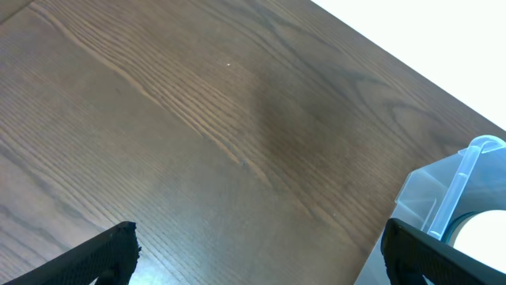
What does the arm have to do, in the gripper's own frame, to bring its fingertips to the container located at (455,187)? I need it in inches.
The gripper should go 9.0 inches to the right, 3.9 inches down and 6.6 inches forward.
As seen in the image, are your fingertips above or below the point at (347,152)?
In the image, the fingertips are below the point at (347,152).
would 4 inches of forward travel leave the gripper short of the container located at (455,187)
yes
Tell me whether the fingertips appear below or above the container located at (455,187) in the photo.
In the photo, the fingertips are below the container located at (455,187).
